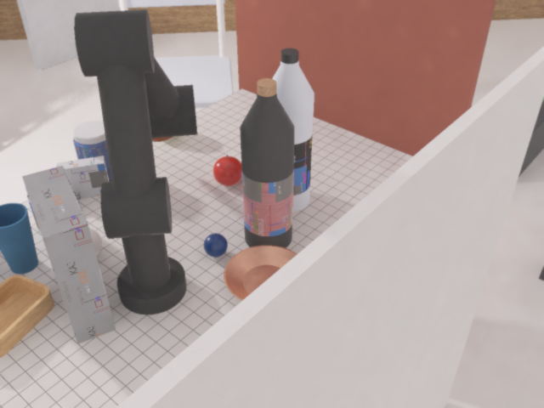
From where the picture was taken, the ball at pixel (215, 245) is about 99.2cm away.
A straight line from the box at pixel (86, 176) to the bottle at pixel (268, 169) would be 41.7cm long.
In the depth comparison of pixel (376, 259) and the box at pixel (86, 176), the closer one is pixel (376, 259).
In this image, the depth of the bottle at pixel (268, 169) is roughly 91.6cm.
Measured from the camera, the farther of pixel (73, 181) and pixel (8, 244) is pixel (73, 181).
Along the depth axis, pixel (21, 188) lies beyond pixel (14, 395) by 167.5cm.
